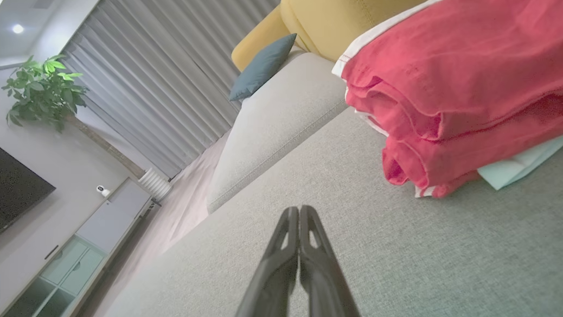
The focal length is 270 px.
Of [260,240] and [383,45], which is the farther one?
[260,240]

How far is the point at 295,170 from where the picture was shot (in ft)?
1.225

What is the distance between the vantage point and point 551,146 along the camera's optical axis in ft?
0.492

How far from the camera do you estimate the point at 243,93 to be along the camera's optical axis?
1824 millimetres

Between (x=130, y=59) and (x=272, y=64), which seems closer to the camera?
(x=272, y=64)

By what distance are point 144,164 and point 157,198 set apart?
846mm

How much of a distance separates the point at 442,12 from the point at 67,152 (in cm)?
376.9

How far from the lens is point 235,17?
3455 mm

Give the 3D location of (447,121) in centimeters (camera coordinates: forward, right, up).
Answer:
(14.8, 9.3, 2.1)

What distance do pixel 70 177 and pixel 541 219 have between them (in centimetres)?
363.8

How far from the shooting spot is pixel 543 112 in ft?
0.483

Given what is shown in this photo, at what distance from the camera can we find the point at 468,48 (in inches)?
7.19

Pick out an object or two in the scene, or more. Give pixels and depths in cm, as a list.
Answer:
- grey pleated curtain (166, 74): 367.1 cm
- garment (491, 74): 15.3 cm

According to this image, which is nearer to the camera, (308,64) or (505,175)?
(505,175)

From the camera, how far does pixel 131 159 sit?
3.746m

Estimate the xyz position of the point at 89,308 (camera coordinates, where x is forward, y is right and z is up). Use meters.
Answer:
(2.093, -1.577, -1.223)

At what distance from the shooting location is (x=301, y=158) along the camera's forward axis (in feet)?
1.305

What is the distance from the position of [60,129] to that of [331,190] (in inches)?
153.19
